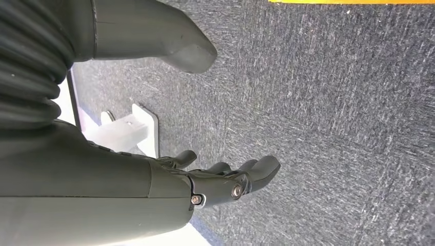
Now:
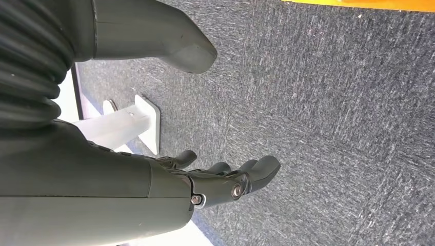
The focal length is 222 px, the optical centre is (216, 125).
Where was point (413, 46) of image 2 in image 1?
[402, 37]
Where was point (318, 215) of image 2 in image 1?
[321, 213]
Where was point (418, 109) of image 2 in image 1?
[412, 99]
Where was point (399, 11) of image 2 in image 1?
[386, 4]
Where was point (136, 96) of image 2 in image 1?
[133, 105]
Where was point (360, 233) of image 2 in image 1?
[364, 228]
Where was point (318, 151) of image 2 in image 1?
[317, 148]
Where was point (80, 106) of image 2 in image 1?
[78, 120]
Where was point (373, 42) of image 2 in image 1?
[363, 36]
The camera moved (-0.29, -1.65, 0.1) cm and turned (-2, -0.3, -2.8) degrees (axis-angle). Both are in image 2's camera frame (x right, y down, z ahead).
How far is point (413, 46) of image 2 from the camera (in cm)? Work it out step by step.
Same point in image 1: (402, 37)
Lens distortion: small
Corrected for the turn = (402, 37) rotated by (2, 0.3, 2.8) degrees = (411, 37)
Parallax in y = 37 - 46 = -9 px, too small to triangulate
Depth ≈ 41.6 cm
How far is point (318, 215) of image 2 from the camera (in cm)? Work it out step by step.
Same point in image 1: (321, 213)
Lens distortion: small
Corrected for the turn = (321, 213) rotated by (2, 0.3, 2.8) degrees = (317, 209)
Parallax in y = 209 - 215 = -6 px, too small to triangulate
Depth ≈ 64.9 cm
